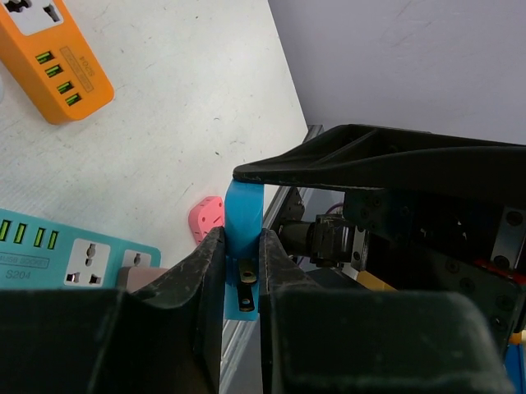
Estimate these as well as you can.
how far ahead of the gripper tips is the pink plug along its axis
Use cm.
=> approximately 15.5 cm
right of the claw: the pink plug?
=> no
